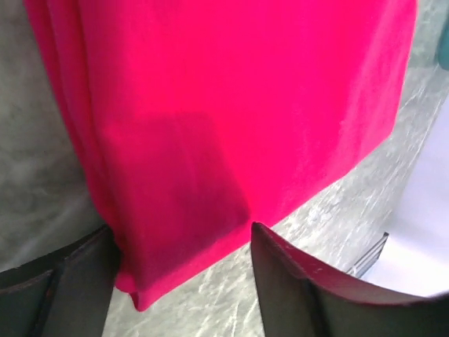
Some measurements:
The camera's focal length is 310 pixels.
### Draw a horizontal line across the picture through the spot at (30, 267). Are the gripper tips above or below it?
above

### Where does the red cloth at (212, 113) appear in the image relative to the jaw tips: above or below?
above

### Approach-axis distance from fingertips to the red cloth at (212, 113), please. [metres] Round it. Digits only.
0.03

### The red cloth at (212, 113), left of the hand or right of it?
right

